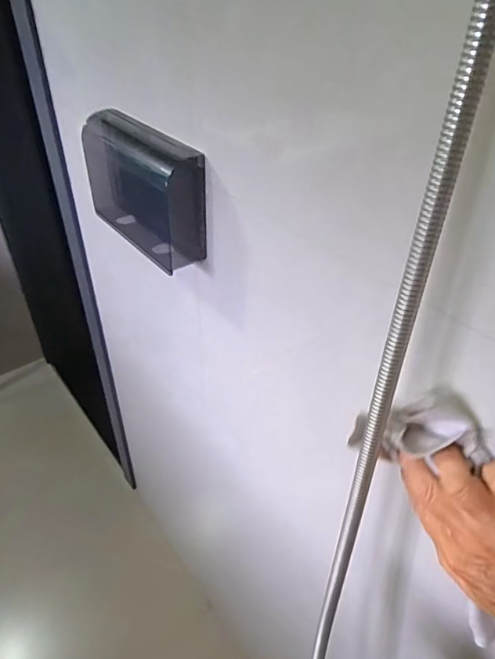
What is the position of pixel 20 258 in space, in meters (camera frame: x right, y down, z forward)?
(-0.740, -0.231, 1.500)

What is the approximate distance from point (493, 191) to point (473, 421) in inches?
6.10

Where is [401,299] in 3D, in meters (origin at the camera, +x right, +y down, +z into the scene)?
(0.092, -0.018, 0.274)

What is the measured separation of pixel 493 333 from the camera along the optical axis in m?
0.279

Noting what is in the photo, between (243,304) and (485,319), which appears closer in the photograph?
(485,319)

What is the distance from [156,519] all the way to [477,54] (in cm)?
135.7

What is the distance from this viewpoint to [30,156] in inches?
53.32

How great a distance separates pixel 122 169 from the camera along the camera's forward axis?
0.564 m

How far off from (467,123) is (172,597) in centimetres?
132.4

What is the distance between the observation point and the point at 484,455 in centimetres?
31.2

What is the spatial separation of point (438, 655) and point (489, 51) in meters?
0.527

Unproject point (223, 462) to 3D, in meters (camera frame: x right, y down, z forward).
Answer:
(-0.069, 0.384, 1.329)

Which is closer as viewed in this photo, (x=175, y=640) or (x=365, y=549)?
(x=365, y=549)

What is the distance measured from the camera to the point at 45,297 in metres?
1.613

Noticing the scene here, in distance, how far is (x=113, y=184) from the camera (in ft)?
1.939

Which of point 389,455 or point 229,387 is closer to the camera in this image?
point 389,455

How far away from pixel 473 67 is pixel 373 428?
0.735 ft

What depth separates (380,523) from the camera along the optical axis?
444 mm

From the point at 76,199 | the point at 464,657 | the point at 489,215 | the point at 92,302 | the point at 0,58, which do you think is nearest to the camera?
the point at 489,215

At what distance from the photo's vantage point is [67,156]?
0.764 metres

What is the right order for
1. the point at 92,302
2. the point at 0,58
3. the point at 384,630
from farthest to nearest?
the point at 0,58 → the point at 92,302 → the point at 384,630

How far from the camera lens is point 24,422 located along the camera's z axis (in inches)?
61.22

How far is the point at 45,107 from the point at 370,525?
0.745 m
